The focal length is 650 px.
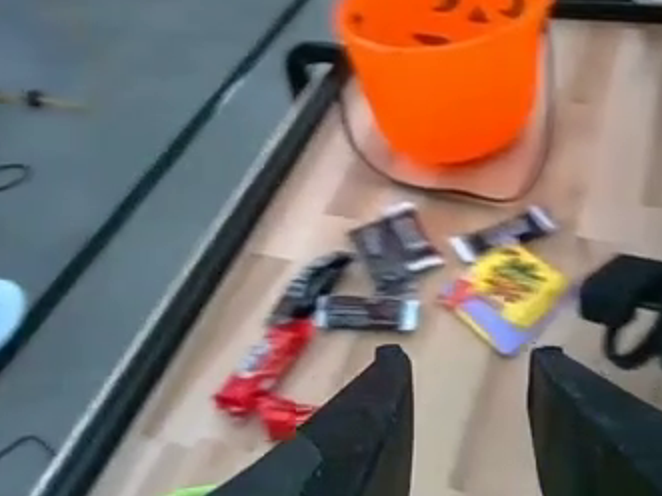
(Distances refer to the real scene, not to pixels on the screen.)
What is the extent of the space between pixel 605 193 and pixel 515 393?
20.4 centimetres

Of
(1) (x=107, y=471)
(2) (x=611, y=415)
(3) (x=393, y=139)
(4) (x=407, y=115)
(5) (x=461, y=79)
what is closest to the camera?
(2) (x=611, y=415)

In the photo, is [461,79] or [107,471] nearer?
[107,471]

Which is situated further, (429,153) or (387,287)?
(429,153)

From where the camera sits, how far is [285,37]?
257.0 centimetres

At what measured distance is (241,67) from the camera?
2.472m

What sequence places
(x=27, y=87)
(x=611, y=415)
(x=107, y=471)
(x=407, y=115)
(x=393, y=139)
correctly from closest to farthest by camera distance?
(x=611, y=415) < (x=107, y=471) < (x=407, y=115) < (x=393, y=139) < (x=27, y=87)

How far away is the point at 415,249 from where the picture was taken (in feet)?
1.704

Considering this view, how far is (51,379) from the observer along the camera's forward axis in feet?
5.525

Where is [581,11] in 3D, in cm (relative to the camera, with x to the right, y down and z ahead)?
(27.9, -26.4, 69.5)

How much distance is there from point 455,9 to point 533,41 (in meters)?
0.139

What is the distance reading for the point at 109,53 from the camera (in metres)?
2.787

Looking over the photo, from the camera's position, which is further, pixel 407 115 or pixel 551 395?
pixel 407 115

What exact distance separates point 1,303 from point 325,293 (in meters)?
1.624

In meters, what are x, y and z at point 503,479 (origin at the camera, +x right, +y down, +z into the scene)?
(0.106, 0.143, 0.386)

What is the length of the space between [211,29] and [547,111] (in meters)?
2.369

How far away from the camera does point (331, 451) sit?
6.9 cm

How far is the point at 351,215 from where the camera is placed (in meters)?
0.572

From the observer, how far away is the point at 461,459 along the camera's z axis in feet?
1.318

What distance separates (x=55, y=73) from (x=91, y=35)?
27.5cm

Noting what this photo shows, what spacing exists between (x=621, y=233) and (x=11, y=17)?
132.97 inches

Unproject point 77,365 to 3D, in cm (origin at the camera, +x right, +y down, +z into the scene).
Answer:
(-62.3, 29.3, 169.2)

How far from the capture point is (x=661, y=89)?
591mm
